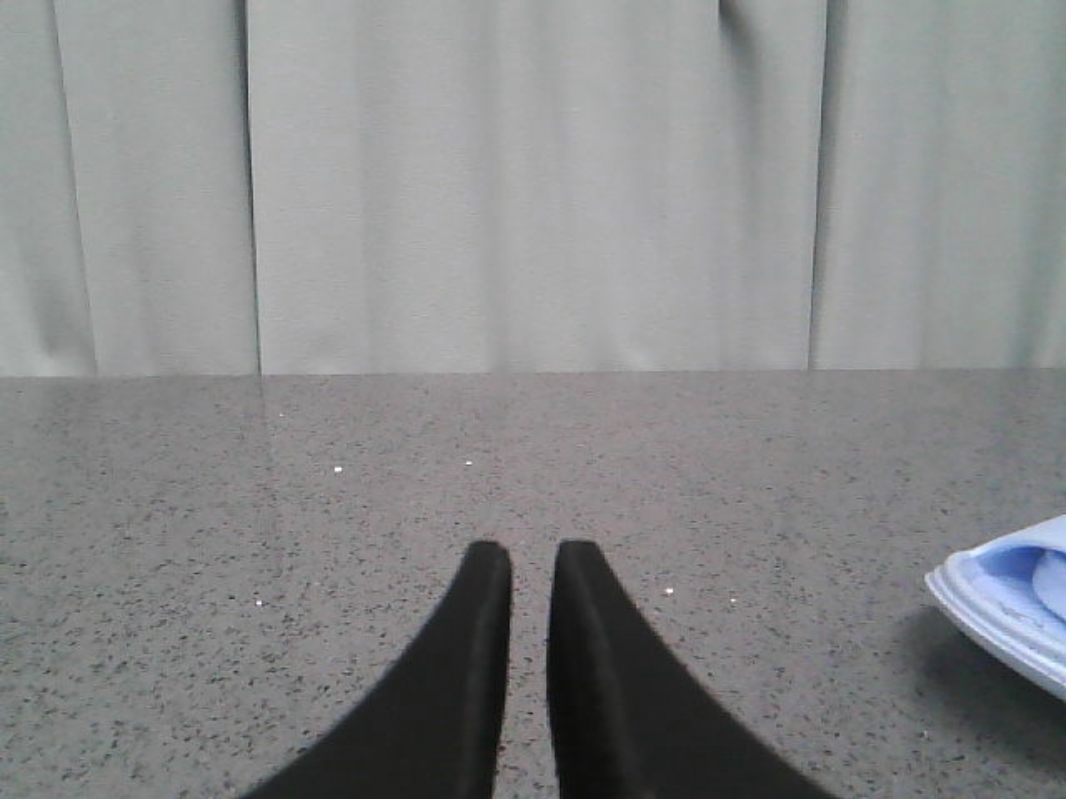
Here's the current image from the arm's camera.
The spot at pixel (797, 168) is 0.16 m above the tabletop.
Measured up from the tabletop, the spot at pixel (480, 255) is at 0.09 m.
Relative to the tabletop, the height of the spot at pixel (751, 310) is 0.05 m.
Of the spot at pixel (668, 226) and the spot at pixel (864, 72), the spot at pixel (668, 226) is lower.
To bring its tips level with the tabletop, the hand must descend 0.12 m.
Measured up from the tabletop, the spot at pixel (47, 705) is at 0.00 m.
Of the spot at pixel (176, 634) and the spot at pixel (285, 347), the spot at pixel (285, 347) is higher.
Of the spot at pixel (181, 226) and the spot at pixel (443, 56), the spot at pixel (181, 226) is lower.
